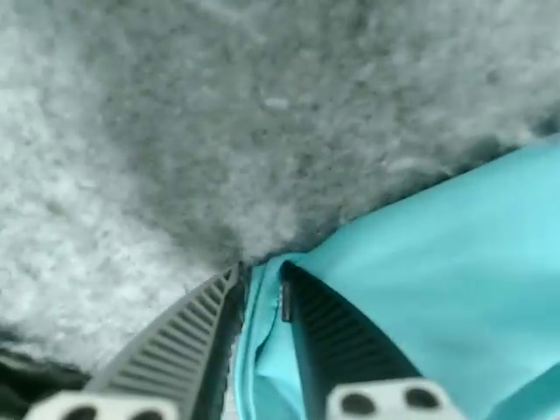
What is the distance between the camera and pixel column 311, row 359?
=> about 92 mm
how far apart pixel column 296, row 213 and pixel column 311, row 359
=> about 50 mm
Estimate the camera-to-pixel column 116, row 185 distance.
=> about 115 mm
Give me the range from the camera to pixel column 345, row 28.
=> about 94 mm
